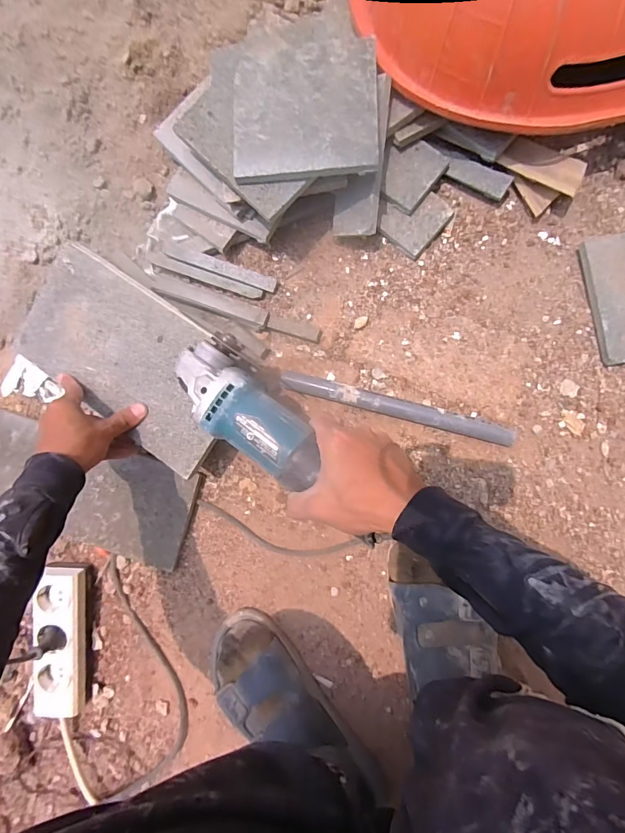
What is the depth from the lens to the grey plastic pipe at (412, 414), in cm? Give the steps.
Edge pixels: (280, 377), (515, 439)
Physical size across the line of sight ≈ 28.4 cm
Size in the image = sqrt((515 - 280)^2 + (439 - 377)^2) = 243 px
Focal length ≈ 410 px
Distance from the camera = focal length * physical size / size in the image = 410 * 28.4 / 243 = 47.9 cm
